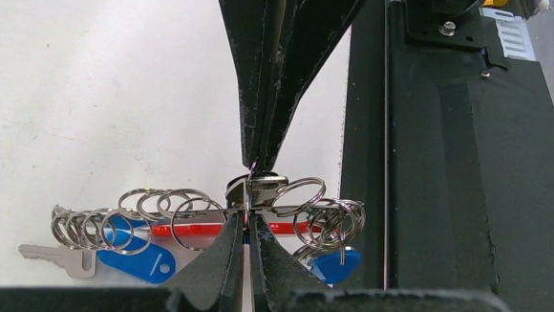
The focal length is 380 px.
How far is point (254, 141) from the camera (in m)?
0.13
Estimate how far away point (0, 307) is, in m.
0.03
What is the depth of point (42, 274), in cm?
22.5
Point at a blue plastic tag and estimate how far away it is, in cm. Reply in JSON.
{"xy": [328, 268], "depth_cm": 16.9}
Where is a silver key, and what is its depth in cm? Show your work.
Location: (79, 264)
Edges: (21, 253), (95, 267)
Apparent span = √((95 − 21)² + (267 − 253)²) = 75 px
Physical span ≈ 4.8 cm
Distance from the camera = focal length × physical span / apparent span = 380 × 4.8 / 75 = 24.3 cm
